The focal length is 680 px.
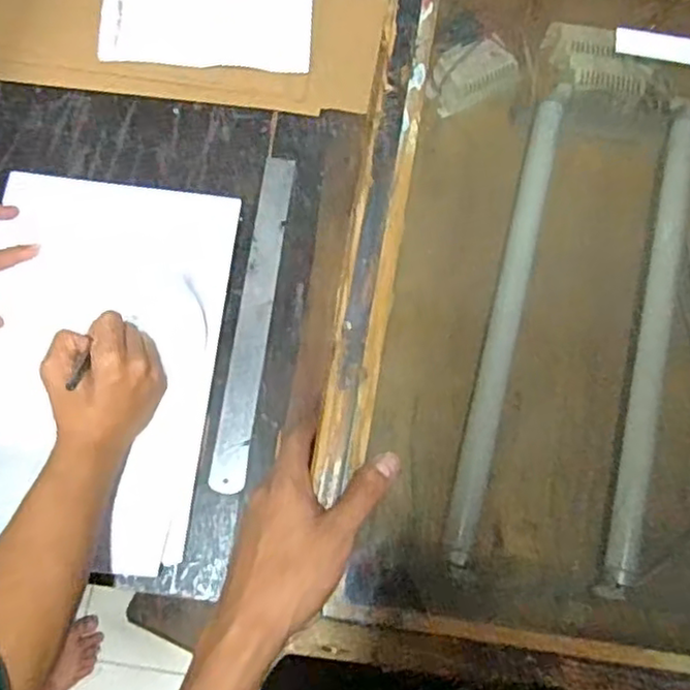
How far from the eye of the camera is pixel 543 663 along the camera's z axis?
42.4 cm

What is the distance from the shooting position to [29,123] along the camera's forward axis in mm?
686

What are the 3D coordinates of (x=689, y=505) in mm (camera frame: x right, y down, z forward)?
(302, 140, 587)

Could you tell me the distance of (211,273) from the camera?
2.084ft

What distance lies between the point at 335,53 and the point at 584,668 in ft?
1.998

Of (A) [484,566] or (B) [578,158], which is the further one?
(B) [578,158]

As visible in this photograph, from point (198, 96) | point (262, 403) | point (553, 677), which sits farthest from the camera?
point (198, 96)

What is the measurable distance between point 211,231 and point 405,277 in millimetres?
191

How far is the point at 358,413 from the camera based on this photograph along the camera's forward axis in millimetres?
470

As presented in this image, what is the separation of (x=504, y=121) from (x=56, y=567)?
0.544m

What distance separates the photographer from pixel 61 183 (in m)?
0.663

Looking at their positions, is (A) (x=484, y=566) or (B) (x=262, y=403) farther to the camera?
(B) (x=262, y=403)

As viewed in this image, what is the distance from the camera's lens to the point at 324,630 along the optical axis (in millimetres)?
428

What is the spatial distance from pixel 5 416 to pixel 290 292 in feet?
0.879

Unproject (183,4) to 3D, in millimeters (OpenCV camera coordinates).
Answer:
(-171, -361, 723)

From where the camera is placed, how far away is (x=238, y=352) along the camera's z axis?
0.628 meters

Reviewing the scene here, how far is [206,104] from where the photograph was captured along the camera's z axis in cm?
70.5

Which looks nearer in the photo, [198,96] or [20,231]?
[20,231]

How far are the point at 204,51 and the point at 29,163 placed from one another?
21.1 cm

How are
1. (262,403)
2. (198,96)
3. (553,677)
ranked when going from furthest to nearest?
(198,96) > (262,403) > (553,677)

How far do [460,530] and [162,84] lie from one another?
20.77 inches

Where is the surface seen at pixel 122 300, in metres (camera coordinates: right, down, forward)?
(-0.204, -0.041, 0.629)

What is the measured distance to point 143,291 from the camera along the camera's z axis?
63.2 cm
